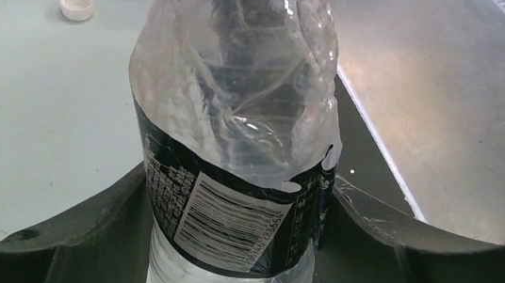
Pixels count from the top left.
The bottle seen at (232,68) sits 7 centimeters from the gripper's fingertips.
